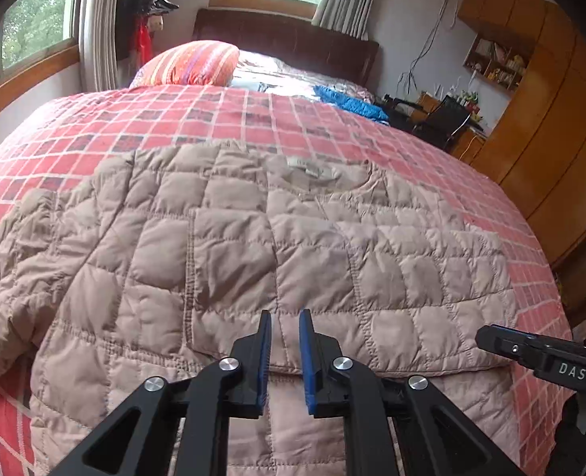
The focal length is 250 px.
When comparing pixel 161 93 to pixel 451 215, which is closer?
pixel 451 215

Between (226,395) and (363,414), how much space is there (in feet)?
0.134

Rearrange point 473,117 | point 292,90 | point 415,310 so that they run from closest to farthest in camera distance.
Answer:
point 415,310, point 292,90, point 473,117

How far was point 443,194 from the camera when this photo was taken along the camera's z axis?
0.370 m

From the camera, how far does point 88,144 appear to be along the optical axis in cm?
24.0

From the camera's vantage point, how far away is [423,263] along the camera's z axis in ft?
0.664

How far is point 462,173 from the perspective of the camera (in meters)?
0.497

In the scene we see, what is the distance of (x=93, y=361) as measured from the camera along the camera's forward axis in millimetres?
92

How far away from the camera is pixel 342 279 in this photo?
0.174 metres

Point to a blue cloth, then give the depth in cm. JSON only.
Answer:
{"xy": [349, 101], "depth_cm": 138.5}

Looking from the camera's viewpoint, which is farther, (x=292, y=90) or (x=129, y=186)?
(x=292, y=90)

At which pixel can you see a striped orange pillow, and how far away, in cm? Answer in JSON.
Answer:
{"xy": [193, 63], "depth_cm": 88.4}

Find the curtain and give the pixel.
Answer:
(99, 35)

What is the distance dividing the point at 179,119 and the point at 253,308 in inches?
12.51

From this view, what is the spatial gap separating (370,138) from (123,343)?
46.2 cm

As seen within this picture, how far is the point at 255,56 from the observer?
167.9cm

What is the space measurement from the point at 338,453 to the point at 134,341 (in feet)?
0.454

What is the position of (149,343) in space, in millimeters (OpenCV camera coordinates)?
(-84, 61, 115)

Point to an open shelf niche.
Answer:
(495,62)

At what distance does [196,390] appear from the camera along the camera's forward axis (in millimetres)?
58

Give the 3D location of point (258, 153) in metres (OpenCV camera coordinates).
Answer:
(-0.039, -0.098, 0.269)

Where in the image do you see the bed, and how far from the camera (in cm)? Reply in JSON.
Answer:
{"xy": [125, 126], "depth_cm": 28.3}
